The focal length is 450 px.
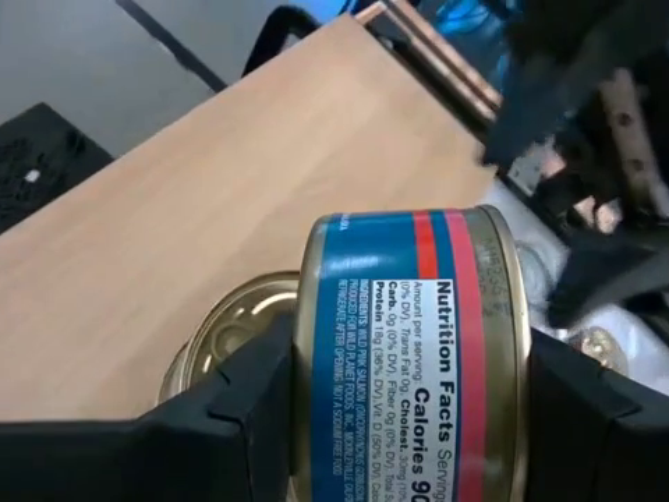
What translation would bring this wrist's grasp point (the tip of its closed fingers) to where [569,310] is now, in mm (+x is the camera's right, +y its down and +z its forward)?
(70, 1, 48)

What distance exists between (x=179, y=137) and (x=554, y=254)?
0.577 metres

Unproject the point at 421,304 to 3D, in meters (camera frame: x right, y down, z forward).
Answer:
(0.017, 0.010, 0.085)

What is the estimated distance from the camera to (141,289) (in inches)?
7.99

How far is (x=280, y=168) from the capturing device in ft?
0.888

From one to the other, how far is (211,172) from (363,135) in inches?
4.79

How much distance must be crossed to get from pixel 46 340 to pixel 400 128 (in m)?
0.268

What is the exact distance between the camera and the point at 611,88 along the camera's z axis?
0.177 m

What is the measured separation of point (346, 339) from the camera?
84 mm

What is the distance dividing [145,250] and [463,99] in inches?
23.05

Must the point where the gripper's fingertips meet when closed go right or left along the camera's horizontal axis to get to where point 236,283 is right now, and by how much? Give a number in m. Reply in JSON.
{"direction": "left", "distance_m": 0.062}

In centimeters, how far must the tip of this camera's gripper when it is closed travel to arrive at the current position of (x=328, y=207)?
17.6

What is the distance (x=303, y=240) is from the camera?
25.8 cm

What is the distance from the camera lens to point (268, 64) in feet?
0.987

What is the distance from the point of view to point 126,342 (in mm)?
192

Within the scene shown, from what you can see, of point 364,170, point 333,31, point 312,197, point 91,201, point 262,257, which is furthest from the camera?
point 333,31

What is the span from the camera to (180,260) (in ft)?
0.715

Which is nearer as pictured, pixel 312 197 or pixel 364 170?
pixel 312 197

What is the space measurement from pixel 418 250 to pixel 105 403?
15.1 cm

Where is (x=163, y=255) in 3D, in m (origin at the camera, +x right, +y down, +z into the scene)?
(-0.080, 0.002, 0.214)

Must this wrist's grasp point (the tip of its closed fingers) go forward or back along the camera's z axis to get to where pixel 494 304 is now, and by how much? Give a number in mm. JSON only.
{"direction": "back", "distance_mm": 24}

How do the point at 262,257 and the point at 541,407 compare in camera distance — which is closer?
the point at 541,407

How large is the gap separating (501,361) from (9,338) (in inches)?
7.04

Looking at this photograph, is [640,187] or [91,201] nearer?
[640,187]

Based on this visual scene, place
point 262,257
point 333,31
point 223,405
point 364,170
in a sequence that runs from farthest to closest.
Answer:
point 333,31 → point 364,170 → point 262,257 → point 223,405

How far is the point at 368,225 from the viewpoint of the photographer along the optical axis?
0.101 m

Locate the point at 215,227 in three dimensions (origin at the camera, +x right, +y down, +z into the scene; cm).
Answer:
(-6.1, -1.2, 23.3)
